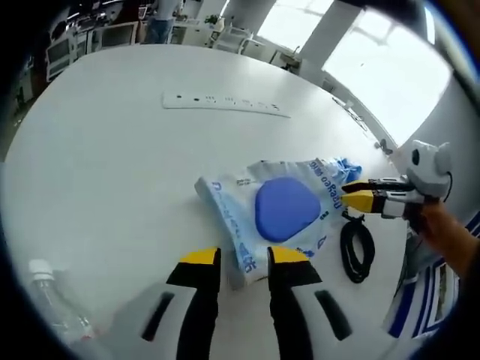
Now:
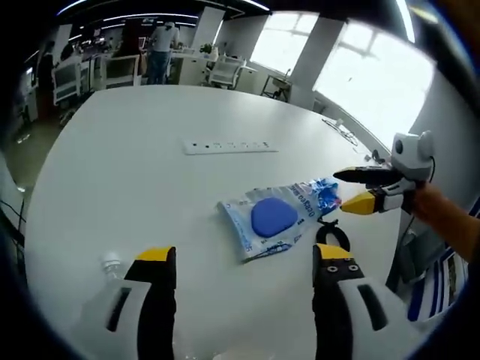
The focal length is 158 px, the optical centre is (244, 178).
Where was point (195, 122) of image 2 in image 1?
[186, 75]
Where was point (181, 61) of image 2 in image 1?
[184, 30]
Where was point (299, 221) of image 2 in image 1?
[323, 215]
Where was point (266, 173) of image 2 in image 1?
[277, 141]
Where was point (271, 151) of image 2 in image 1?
[282, 116]
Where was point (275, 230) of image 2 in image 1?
[291, 230]
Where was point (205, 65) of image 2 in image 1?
[209, 36]
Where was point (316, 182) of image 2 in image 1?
[337, 162]
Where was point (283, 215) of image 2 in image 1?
[302, 206]
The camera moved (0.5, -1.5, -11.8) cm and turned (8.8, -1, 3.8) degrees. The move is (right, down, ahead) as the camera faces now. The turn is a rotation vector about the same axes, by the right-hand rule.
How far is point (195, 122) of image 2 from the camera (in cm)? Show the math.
Match in image 1: (186, 75)
Lens distortion: too large to triangulate
Depth ≈ 46.3 cm
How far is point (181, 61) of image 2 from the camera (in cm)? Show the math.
Match in image 1: (184, 30)
Lens distortion: too large to triangulate
Depth ≈ 210.5 cm
